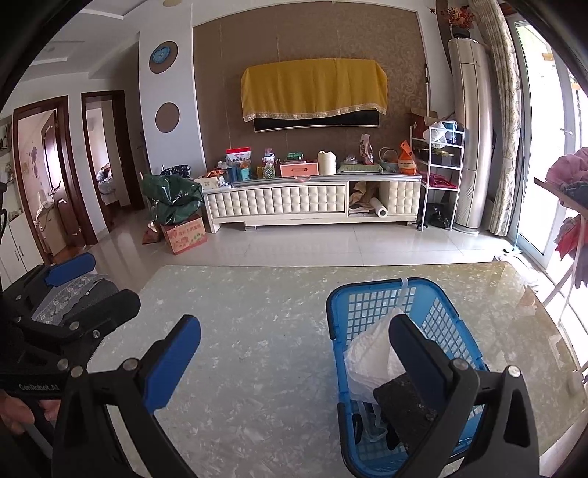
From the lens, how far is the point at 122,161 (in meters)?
2.519

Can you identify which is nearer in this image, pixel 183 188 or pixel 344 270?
pixel 344 270

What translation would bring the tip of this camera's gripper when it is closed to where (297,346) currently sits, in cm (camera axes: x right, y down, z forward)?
(0.1, 13.1, 24.6)

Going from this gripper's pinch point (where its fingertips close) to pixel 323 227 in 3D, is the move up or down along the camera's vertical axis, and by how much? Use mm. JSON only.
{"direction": "up", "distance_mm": 231}

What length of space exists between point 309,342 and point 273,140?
173.0 cm

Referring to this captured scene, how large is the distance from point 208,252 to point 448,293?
4.819 feet

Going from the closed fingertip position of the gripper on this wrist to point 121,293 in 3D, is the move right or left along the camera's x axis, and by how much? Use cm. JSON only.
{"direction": "left", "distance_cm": 9.7}

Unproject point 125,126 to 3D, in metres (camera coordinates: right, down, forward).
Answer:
(-2.632, -1.947, 2.299)

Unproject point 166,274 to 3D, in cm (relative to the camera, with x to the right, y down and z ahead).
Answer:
(-38.6, 6.6, 59.0)

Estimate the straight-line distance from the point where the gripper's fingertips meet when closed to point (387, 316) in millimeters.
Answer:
182

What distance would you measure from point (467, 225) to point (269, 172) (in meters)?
1.700

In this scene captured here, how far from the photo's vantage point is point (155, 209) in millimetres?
1550

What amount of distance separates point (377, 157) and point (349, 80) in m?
0.674

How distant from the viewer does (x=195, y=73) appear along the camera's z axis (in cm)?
141.3

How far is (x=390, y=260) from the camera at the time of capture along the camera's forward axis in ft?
4.272

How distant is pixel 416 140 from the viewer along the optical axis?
147.9cm

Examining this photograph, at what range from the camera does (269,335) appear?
0.401 meters

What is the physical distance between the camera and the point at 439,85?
1225mm

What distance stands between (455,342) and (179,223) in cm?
171.5

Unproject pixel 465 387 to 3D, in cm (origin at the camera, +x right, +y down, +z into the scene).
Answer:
(5.6, 4.5, 4.8)

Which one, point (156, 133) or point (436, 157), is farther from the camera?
point (156, 133)

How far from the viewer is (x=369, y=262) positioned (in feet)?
4.292

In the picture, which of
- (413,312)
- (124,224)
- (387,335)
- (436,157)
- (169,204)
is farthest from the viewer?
(124,224)

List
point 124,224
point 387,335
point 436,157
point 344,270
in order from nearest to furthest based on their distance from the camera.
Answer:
point 387,335, point 344,270, point 436,157, point 124,224

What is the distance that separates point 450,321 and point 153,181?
1888 mm

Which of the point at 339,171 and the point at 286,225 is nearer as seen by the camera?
the point at 339,171

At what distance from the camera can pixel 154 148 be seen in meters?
1.776
